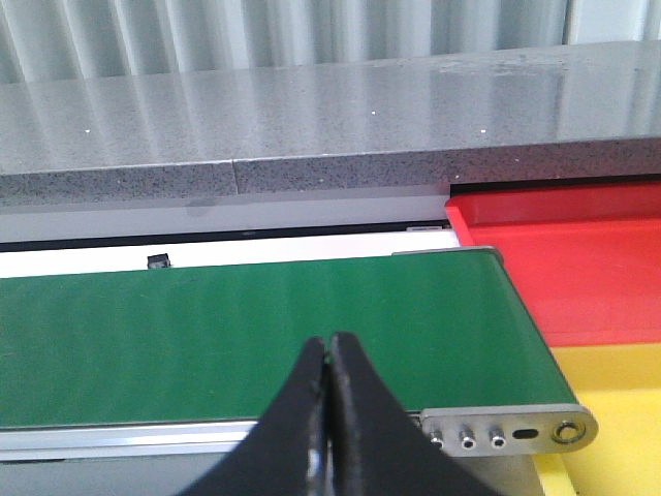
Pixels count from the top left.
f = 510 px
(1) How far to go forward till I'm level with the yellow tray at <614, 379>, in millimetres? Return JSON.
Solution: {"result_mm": 179}
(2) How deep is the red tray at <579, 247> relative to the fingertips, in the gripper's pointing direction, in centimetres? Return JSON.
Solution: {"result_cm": 36.3}
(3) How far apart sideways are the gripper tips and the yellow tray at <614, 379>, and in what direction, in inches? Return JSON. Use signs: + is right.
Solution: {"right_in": 7.1}
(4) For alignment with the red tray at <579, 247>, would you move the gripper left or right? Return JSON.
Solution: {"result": "right"}
